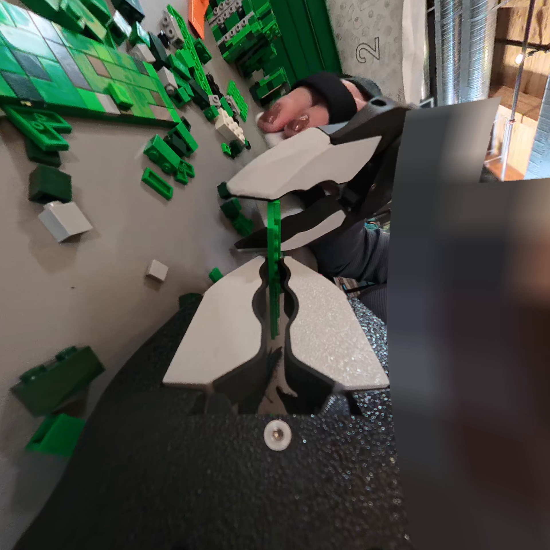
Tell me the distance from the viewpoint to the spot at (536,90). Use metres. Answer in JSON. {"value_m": 3.229}
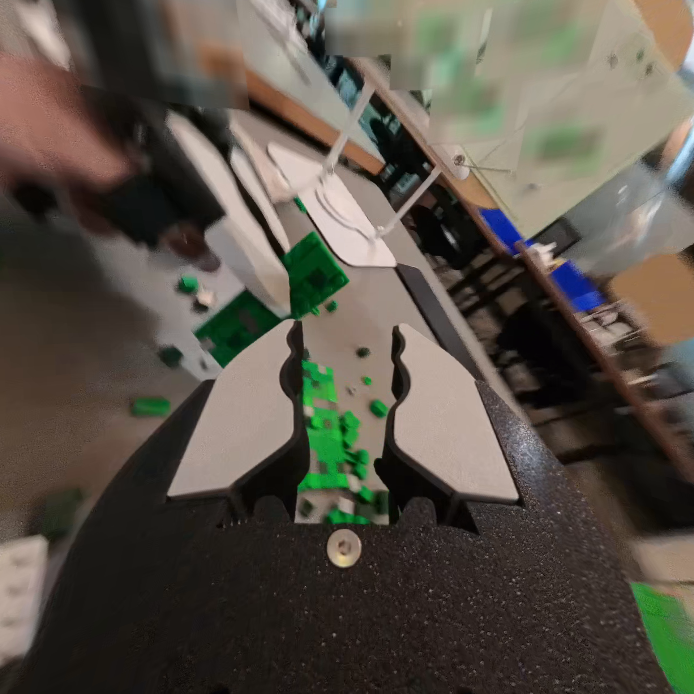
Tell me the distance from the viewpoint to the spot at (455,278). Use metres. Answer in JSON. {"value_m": 3.487}
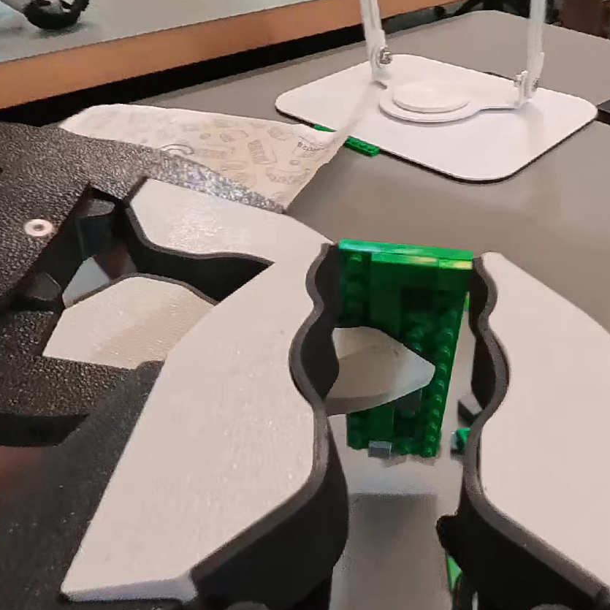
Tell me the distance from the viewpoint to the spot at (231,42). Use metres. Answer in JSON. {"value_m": 0.554}
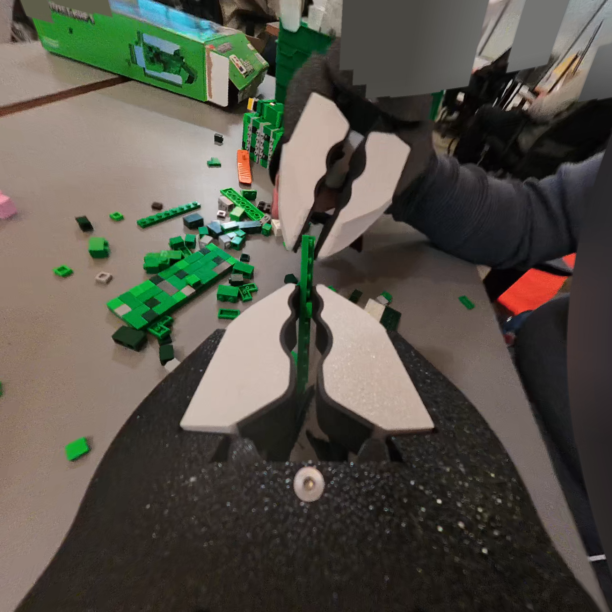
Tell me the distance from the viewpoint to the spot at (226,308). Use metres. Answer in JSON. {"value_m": 0.203}
